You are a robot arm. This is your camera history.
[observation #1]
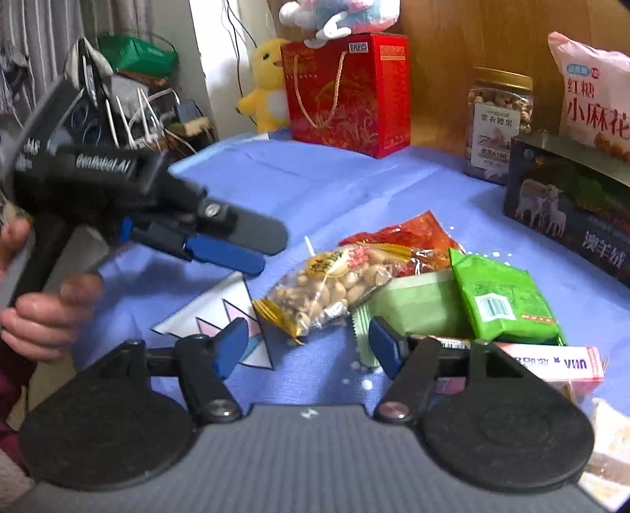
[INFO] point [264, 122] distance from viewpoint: 57.1 cm
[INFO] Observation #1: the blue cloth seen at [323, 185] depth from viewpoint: 33.9 cm
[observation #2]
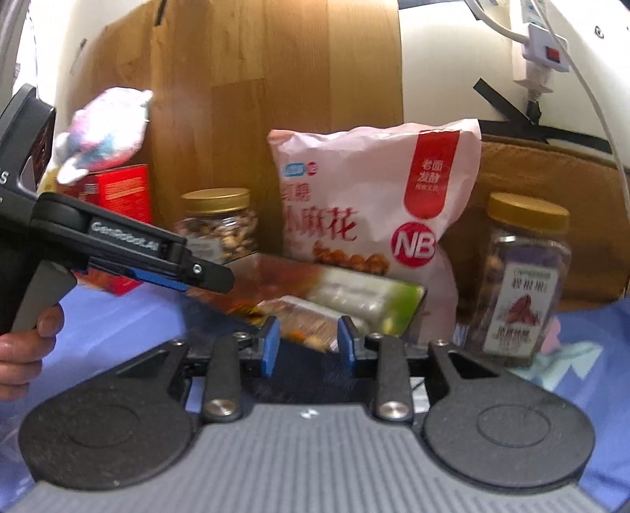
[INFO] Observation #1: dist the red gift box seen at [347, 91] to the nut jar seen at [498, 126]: 22.7 cm
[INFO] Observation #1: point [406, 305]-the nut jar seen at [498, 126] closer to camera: point [406, 305]
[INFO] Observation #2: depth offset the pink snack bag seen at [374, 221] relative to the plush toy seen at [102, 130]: -4.6 cm
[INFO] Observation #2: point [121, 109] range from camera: 33.8 cm
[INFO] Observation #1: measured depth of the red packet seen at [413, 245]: 21.7 cm
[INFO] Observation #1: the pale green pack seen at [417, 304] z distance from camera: 16.0 cm
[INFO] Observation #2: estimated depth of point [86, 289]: 38.1 cm
